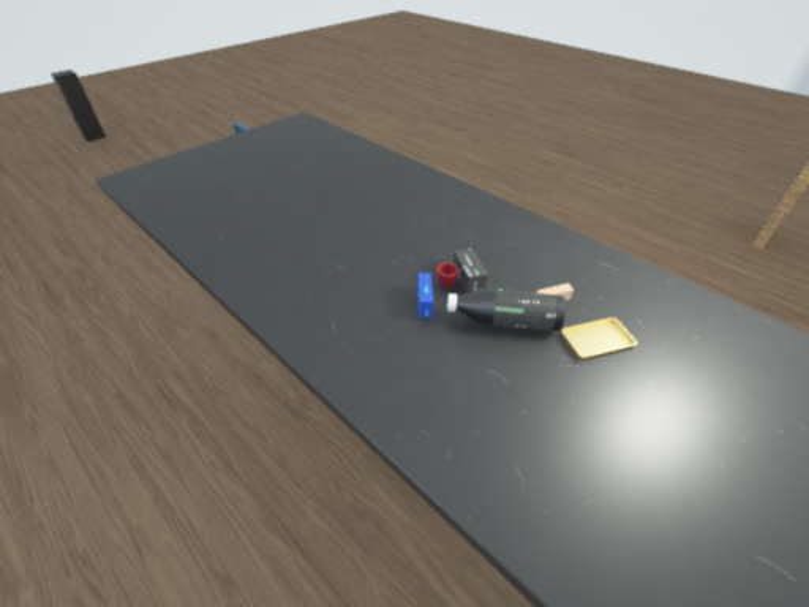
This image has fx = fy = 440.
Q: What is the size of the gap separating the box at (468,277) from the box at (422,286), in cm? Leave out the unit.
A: 6.3
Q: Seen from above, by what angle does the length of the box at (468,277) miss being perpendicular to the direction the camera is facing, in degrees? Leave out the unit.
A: 75
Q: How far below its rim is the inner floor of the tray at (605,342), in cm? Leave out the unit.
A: 1.0
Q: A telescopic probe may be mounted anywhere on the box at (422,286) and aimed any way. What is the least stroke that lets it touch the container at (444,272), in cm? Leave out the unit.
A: 1.9
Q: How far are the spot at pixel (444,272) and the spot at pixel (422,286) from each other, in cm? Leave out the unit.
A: 8.9
